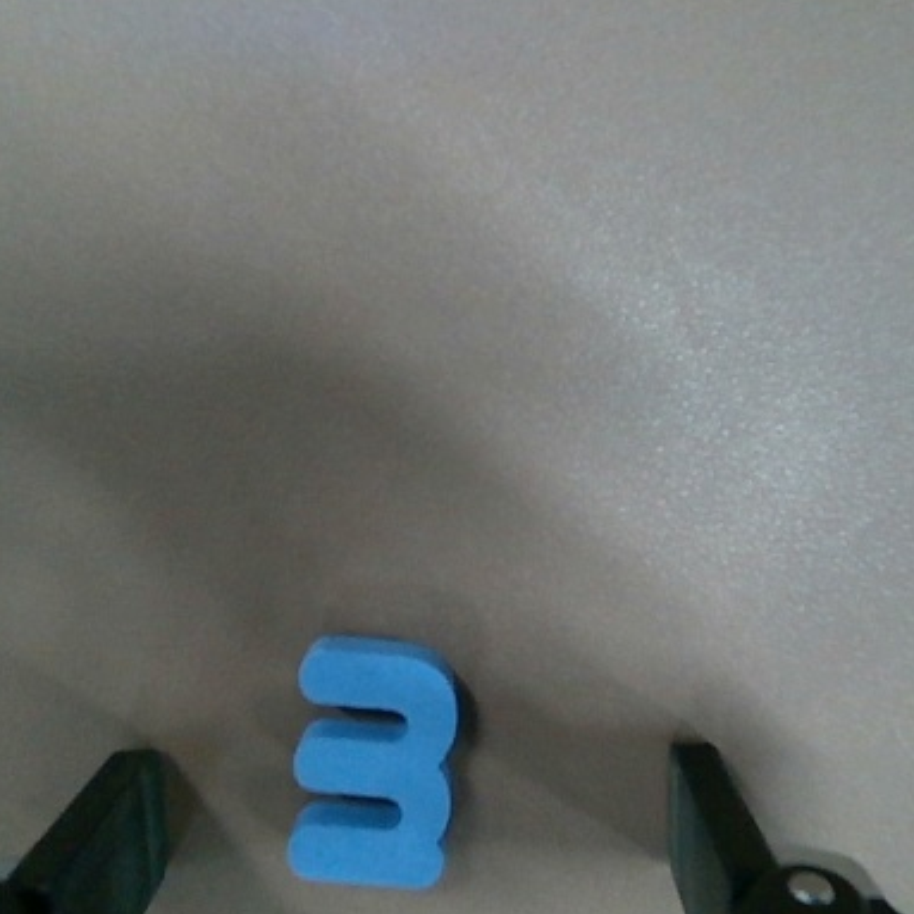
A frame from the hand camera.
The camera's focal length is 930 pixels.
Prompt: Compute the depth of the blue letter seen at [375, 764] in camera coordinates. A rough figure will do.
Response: Roughly 14 cm

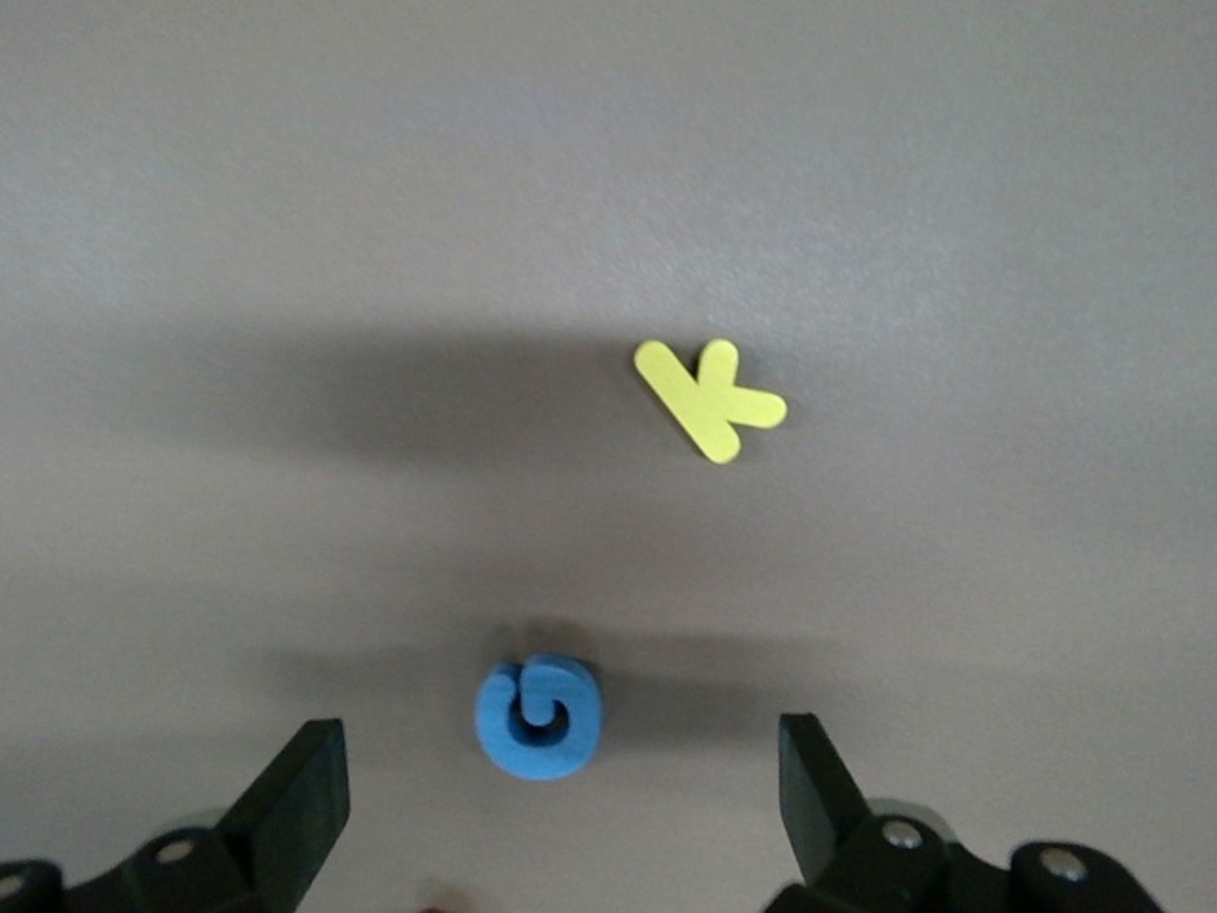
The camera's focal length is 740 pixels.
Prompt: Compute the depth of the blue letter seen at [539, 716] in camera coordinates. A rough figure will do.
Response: Roughly 19 cm

